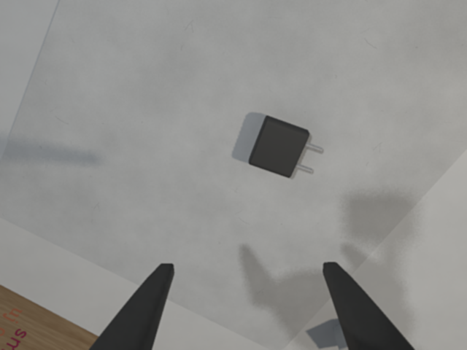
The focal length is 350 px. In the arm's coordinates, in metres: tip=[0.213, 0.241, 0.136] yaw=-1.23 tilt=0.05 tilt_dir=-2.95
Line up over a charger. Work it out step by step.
Charger: pixel (280, 147)
Going straight down, the gripper lands at: (247, 173)
Gap right in the picture ≈ 0.026 m
Gap up in the picture ≈ 0.027 m
Picture right, in the arm's axes = (cos(yaw), sin(yaw)) = (cos(-1.23), sin(-1.23)) = (0.334, -0.942)
Picture up, in the arm's axes = (-sin(yaw), cos(yaw)) = (0.942, 0.334)
Move = gap right * picture right + gap up * picture up = 0.026 * (0.334, -0.942) + 0.027 * (0.942, 0.334) = (0.034, -0.015) m
New position = tip + move = (0.213, 0.241) + (0.034, -0.015) = (0.247, 0.226) m
Length of the move = sqrt(0.034^2 + (-0.015)^2) = 0.037 m
Lined up before the move (within 0.02 m)? 0.037 >= 0.02, so no
